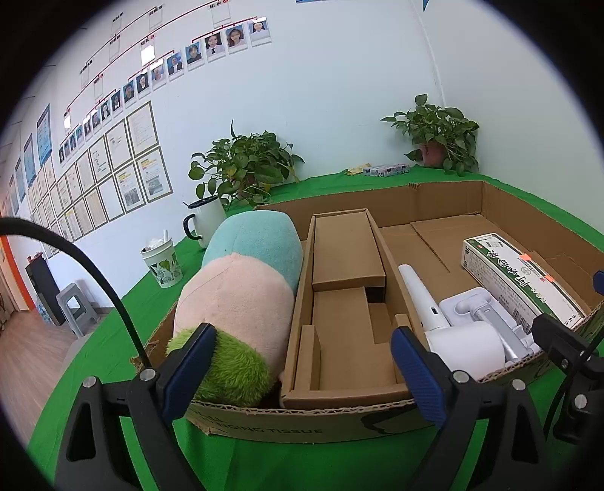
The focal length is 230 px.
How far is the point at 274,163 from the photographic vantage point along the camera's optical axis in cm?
95.1

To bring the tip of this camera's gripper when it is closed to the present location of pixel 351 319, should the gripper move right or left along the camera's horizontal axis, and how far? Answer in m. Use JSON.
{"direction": "right", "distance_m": 0.038}

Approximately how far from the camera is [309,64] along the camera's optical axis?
86.1 centimetres

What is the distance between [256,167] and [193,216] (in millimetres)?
496

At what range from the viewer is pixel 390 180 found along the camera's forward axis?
0.798 m

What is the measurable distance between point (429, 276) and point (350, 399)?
21.7 centimetres

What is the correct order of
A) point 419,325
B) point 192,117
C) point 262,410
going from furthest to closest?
point 192,117
point 419,325
point 262,410

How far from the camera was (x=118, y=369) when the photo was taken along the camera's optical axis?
0.671ft

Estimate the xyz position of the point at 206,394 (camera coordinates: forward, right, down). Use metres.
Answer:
(0.096, -0.049, 0.067)

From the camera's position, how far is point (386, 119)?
3.025 ft

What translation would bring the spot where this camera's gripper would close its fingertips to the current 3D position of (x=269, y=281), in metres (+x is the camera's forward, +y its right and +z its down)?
(0.021, -0.023, -0.022)

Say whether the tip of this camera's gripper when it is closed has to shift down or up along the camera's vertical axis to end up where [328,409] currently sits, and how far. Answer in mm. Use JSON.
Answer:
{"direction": "down", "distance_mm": 30}

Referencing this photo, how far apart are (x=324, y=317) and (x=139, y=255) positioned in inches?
70.93

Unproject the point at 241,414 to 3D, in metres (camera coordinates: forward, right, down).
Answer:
(0.092, -0.030, 0.074)

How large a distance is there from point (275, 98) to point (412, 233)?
1.041 meters

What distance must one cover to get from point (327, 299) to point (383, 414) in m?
0.128

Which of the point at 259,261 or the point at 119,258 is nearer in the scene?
the point at 259,261

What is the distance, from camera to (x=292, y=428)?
0.100 m

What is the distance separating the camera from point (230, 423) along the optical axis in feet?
0.343

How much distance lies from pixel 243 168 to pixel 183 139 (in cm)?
57.9

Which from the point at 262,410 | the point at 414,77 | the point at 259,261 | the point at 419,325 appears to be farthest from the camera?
the point at 414,77

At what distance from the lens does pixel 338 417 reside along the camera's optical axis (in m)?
0.087

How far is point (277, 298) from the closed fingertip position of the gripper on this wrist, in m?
0.027

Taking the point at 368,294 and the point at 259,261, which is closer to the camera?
the point at 259,261

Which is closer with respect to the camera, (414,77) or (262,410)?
(262,410)

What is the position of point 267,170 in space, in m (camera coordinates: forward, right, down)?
(0.881, -0.149, -0.368)

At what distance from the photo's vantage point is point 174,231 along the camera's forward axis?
53.08 inches
